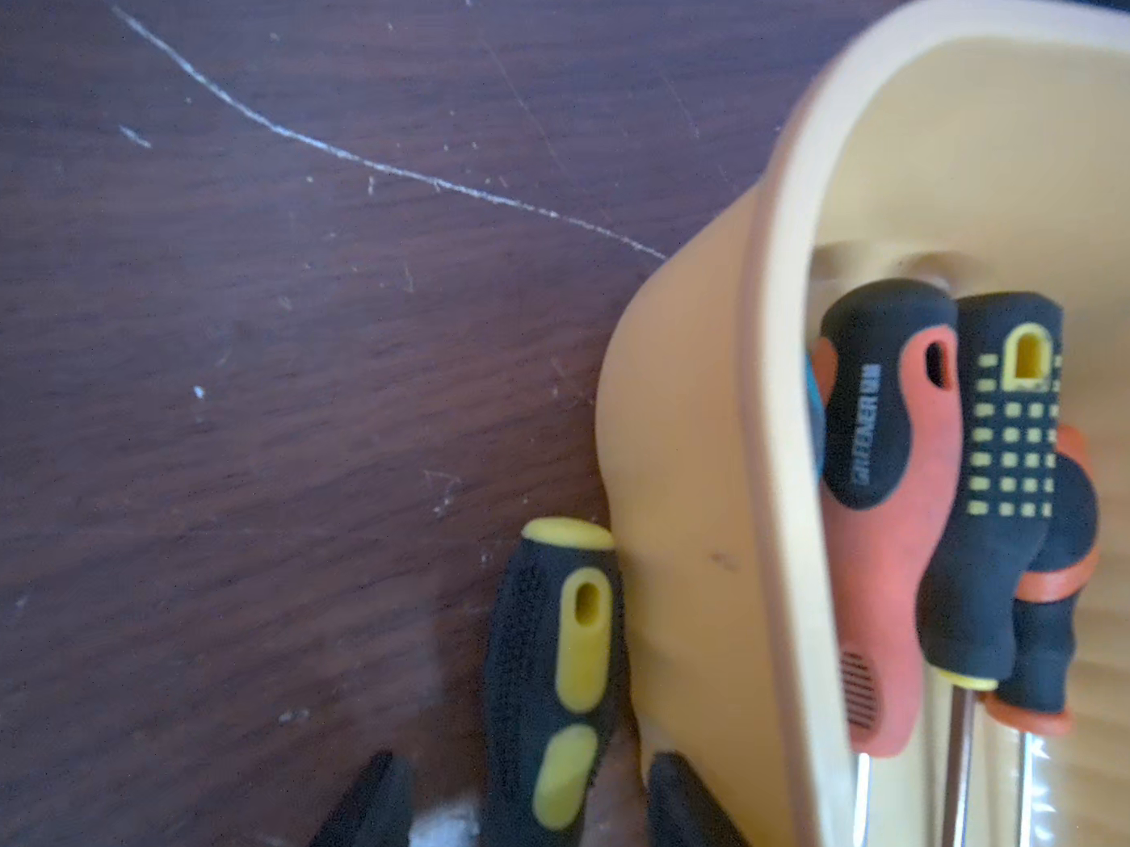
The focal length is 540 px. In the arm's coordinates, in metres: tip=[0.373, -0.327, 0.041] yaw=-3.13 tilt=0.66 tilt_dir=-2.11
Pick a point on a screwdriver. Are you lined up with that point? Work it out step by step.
Screwdriver: pixel (884, 354)
Going straight down, the gripper lands at: (523, 761)
Offset right in the picture: about 0.081 m
Offset up in the picture: about 0.071 m
Picture right, in the arm's axes = (cos(yaw), sin(yaw)) = (cos(-3.13), sin(-3.13)) = (-1.000, -0.012)
Picture up, in the arm's axes = (-sin(yaw), cos(yaw)) = (0.012, -1.000)
Move = offset right * picture right + offset up * picture up = 0.081 * (-1.000, -0.012) + 0.071 * (0.012, -1.000) = (-0.080, -0.072) m
Goal = tip + move = (0.373, -0.327) + (-0.080, -0.072) = (0.293, -0.399) m
Distance to move = sqrt((-0.080)^2 + (-0.072)^2) = 0.108 m
Lined up (within 0.02 m)? 0.108 >= 0.02, so no
